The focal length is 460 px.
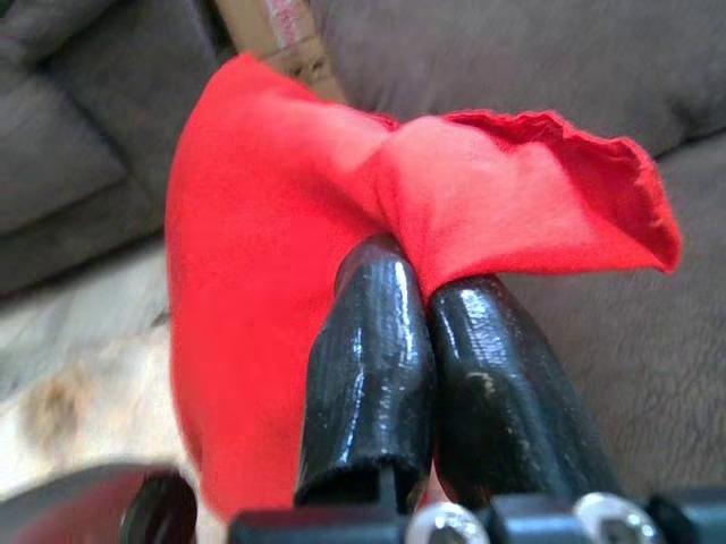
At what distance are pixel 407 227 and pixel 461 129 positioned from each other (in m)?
0.03

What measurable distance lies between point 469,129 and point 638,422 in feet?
0.55

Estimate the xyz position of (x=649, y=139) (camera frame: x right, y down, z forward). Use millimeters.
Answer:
(152, -66, 242)

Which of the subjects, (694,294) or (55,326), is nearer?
(694,294)

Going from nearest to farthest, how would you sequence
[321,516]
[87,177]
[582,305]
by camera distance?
[321,516] < [582,305] < [87,177]

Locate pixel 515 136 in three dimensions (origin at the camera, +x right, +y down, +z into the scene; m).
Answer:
(0.030, -0.025, 0.091)

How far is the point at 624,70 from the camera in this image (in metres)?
0.22

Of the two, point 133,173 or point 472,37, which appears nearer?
point 472,37

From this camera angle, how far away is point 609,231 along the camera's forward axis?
7.1cm

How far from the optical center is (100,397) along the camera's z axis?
792 mm

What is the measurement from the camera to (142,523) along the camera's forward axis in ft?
1.12

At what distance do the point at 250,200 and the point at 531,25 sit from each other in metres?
0.17

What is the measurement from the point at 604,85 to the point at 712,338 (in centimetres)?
12.7

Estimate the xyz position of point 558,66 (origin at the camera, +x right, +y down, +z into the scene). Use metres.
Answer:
(0.095, -0.096, 0.222)

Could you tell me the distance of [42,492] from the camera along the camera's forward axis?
1.015ft

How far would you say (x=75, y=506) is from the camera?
0.31 metres

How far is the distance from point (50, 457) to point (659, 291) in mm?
888

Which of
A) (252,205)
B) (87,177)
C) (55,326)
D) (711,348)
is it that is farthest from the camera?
(55,326)

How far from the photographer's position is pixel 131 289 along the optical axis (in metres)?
0.94

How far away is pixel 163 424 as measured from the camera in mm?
732

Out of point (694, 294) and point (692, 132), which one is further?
point (692, 132)

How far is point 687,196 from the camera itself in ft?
0.75

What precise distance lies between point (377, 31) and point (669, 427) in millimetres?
228
